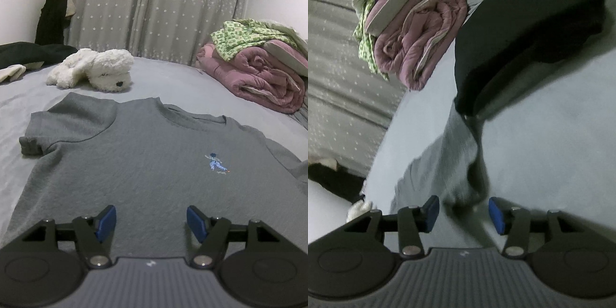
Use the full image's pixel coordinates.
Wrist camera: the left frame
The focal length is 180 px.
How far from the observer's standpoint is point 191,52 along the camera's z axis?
6.527 ft

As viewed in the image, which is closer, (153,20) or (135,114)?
(135,114)

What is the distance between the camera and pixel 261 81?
72.2cm

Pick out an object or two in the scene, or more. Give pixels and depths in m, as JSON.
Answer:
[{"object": "grey T-shirt", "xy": [152, 170], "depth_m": 0.211}, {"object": "white plush dog", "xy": [95, 69], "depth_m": 0.401}, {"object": "starred curtain", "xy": [152, 25], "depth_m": 1.774}, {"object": "rolled pink quilt", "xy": [258, 78], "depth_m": 0.723}]

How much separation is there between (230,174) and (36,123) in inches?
12.60

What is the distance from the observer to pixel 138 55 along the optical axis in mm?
2033

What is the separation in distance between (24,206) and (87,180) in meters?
0.074

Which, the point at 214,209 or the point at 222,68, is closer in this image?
the point at 214,209

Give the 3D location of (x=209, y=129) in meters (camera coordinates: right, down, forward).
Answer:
(0.112, -0.050, 0.344)

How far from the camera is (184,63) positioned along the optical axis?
81.88 inches

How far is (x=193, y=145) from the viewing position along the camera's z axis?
28.1cm

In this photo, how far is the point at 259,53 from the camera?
67.3 centimetres

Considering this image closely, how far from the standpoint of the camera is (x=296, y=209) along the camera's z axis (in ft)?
0.657

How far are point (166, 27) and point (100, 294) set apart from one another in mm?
2406

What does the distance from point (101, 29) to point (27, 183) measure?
236.0cm

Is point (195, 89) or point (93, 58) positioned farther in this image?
point (195, 89)

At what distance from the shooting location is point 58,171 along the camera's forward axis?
172 mm

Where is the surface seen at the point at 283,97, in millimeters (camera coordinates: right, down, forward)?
(717, -332, 758)
